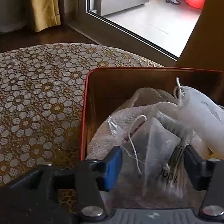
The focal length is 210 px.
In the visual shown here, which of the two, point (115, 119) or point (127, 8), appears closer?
point (115, 119)

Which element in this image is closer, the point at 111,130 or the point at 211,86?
the point at 111,130

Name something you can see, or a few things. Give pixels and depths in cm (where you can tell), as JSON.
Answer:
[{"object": "clear pouch", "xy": [161, 154]}, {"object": "round table", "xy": [4, 110], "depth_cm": 27.2}, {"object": "red bin", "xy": [89, 94]}]

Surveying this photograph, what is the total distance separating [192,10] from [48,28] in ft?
4.471

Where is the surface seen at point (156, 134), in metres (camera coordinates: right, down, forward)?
(0.036, 0.018, 0.162)

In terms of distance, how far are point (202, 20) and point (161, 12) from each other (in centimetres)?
133.8

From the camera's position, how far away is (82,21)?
4.270 ft

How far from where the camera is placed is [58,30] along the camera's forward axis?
1.310m

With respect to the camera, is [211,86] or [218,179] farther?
[211,86]

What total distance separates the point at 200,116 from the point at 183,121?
0.049ft

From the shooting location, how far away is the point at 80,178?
0.086 m

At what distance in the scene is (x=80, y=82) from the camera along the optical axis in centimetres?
30.8

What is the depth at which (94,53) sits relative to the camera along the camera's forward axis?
352mm

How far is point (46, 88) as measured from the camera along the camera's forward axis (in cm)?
30.0

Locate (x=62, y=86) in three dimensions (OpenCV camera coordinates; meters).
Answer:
(-0.075, -0.037, 0.302)

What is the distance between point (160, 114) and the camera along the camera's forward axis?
182 mm

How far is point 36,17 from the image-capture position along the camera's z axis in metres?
1.177

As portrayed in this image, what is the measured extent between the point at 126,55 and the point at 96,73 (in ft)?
0.444
